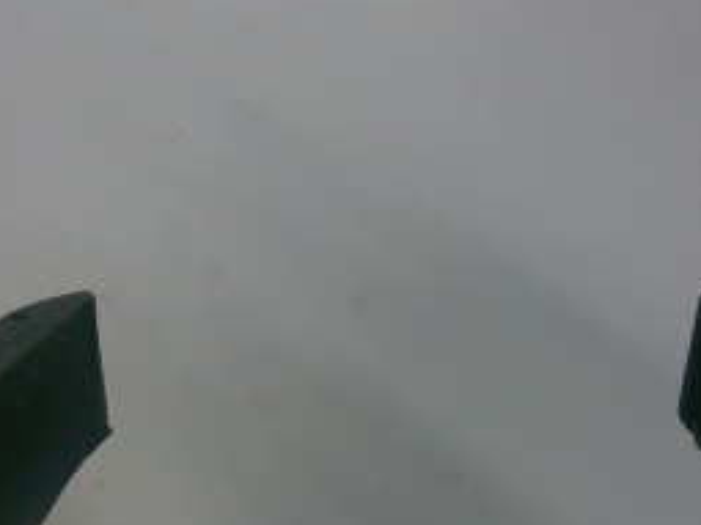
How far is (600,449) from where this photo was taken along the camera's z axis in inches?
6.94

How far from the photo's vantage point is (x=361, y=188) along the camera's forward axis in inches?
8.10

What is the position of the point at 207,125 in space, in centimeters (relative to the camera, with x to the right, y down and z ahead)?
(-5.1, -4.9, 21.3)

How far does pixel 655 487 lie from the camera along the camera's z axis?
17.3cm

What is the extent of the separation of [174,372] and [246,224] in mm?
53

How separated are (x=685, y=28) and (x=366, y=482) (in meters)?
0.215

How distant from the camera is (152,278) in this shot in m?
0.189

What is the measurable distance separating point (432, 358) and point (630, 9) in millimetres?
169

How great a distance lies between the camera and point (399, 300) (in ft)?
0.626

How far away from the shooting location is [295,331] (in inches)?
7.28

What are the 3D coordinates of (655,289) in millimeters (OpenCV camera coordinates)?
(100, 9, 197)

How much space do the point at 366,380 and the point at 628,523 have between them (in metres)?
0.084

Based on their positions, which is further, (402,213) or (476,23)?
(476,23)

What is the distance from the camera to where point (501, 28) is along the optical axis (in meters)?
0.237

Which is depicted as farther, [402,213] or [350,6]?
[350,6]

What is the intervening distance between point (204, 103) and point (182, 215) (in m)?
0.046

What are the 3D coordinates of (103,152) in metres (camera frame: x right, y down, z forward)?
(-0.086, -0.038, 0.206)

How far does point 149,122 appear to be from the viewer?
212 millimetres

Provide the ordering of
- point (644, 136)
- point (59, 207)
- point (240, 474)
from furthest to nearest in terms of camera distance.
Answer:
point (644, 136) > point (59, 207) > point (240, 474)

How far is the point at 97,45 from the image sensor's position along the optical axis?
22.5 cm

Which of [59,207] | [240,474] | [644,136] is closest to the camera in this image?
[240,474]

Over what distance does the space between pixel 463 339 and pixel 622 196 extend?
0.260 ft
